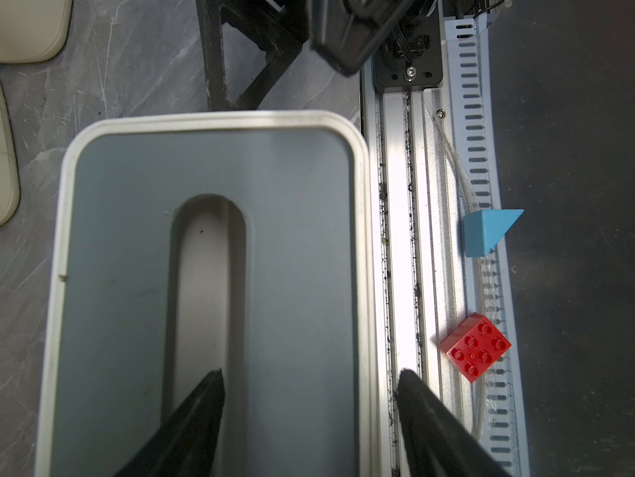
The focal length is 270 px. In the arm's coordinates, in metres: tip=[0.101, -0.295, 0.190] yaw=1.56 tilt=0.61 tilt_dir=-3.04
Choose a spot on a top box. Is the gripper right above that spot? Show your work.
Top box: pixel (117, 267)
Spot straight below the gripper: (312, 385)
Offset right in the image ~ -0.072 m
Offset up in the image ~ 0.039 m
Image right, in the arm's axes = (cos(yaw), sin(yaw)) = (cos(1.56), sin(1.56)) = (0.011, 1.000)
Image up, in the arm's axes = (-sin(yaw), cos(yaw)) = (-1.000, 0.011)
Move = offset right * image right + offset up * image up = -0.072 * (0.011, 1.000) + 0.039 * (-1.000, 0.011) = (-0.040, -0.072) m
Target = tip + move = (0.101, -0.295) + (-0.040, -0.072) = (0.061, -0.367) m
Distance to move = sqrt((-0.040)**2 + (-0.072)**2) = 0.082 m
Lined up (within 0.02 m)? 0.082 >= 0.02, so no
